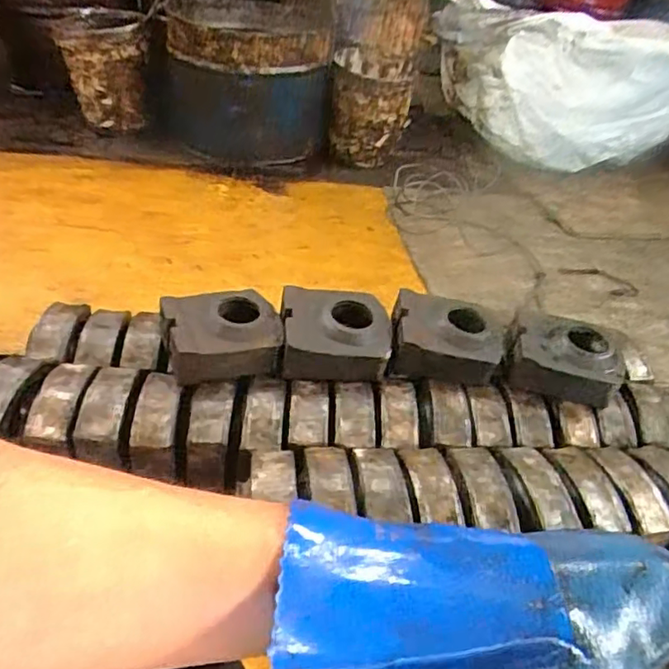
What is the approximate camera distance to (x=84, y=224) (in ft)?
5.563

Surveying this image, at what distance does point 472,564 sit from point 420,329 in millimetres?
765

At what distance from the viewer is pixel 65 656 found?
0.233 metres

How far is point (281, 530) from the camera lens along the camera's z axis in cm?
26.1

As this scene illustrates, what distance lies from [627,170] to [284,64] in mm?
1547

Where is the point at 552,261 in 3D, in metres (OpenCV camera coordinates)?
(0.694, -0.232, 1.878)

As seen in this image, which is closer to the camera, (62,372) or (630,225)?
(62,372)

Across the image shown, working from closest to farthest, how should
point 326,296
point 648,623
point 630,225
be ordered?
point 648,623 < point 326,296 < point 630,225

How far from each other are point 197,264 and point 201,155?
564 mm

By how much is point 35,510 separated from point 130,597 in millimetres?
53

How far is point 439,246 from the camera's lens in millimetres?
1902

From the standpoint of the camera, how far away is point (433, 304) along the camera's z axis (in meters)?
1.081

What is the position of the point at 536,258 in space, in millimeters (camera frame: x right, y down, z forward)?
(635, -240, 1860)

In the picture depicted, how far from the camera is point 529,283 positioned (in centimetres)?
169.6

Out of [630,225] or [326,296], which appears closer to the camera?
[326,296]

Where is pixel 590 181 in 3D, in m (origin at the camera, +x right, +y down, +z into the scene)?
(1.043, -0.623, 2.406)

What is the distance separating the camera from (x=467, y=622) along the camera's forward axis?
0.775ft

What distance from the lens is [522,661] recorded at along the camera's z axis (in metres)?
0.233

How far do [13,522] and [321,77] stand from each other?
201.0 cm

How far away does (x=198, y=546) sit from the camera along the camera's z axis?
250 mm

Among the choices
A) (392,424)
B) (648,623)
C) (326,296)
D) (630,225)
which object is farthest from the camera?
(630,225)

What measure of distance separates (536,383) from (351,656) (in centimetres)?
88.0

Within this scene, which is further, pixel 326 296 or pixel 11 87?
pixel 11 87
